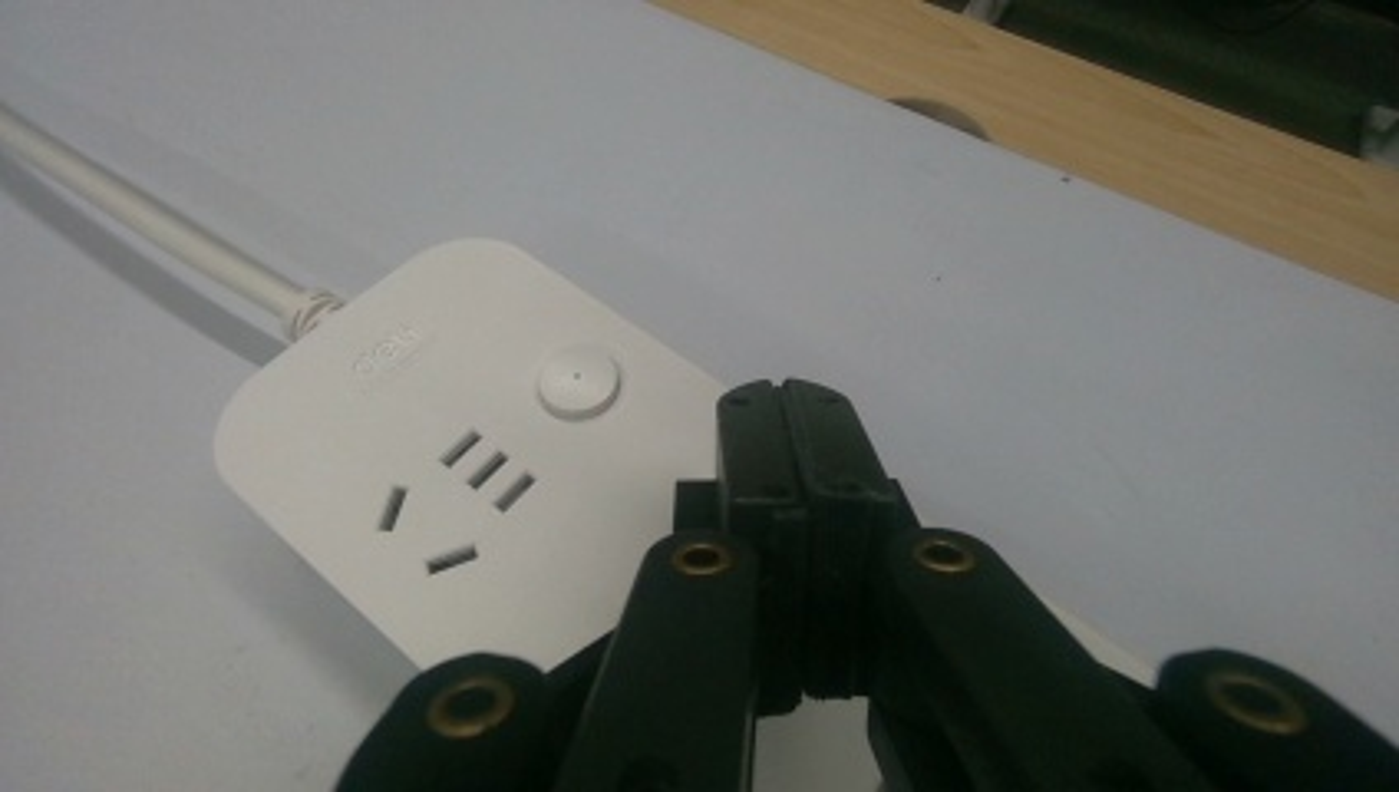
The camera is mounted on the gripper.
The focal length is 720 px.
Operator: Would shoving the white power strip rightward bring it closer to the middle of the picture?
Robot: Yes.
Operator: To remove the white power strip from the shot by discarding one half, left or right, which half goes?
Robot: Left.
